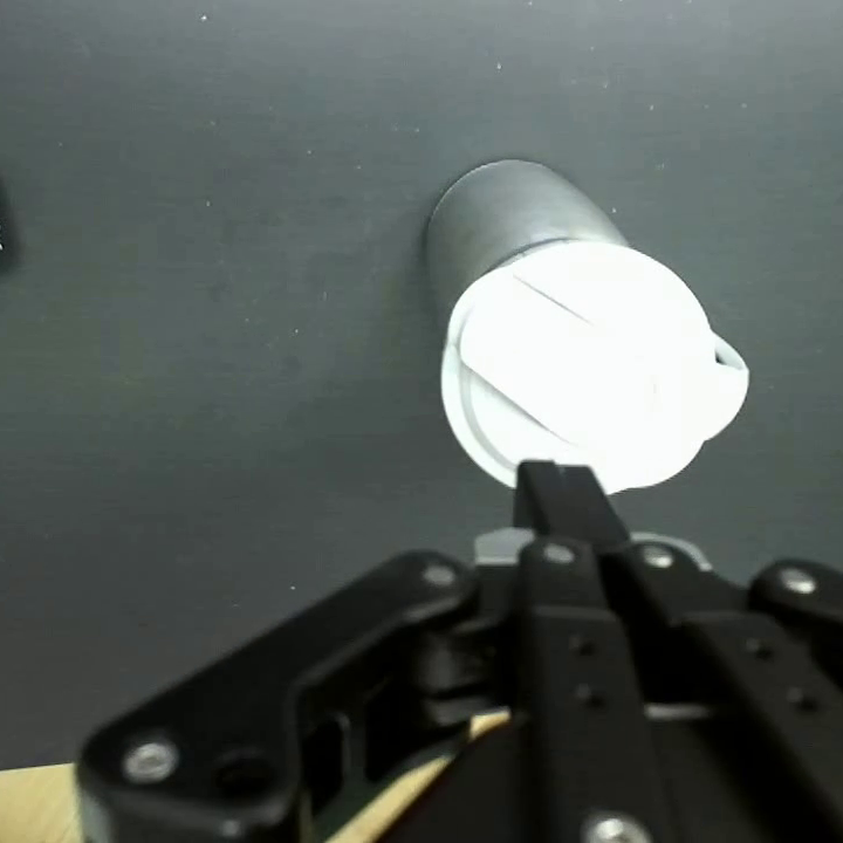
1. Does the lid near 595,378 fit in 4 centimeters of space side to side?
no
